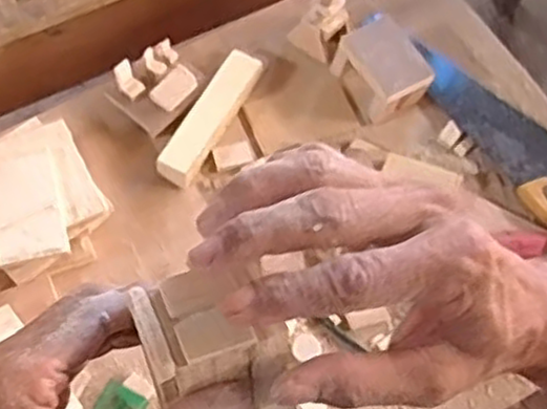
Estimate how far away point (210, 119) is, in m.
0.820
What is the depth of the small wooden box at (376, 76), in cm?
84.3
